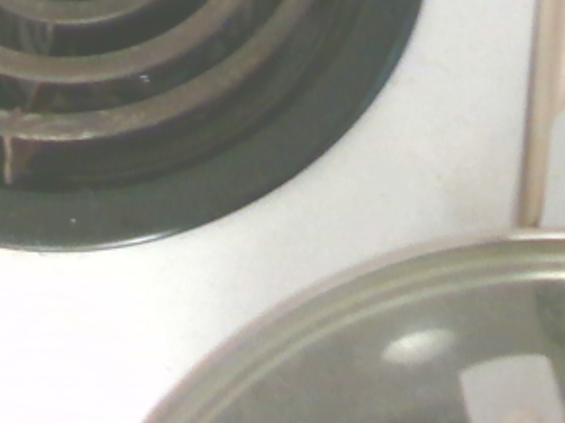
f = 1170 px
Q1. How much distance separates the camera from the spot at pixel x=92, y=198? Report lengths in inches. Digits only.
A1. 12.3

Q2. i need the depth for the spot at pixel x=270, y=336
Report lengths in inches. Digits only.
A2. 9.8

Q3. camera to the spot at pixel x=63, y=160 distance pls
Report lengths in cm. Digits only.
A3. 31.4

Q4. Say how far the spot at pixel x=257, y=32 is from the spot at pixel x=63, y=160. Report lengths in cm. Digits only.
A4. 6.3

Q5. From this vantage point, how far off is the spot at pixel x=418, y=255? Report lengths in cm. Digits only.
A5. 25.1

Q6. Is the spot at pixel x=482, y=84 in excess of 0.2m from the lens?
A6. yes

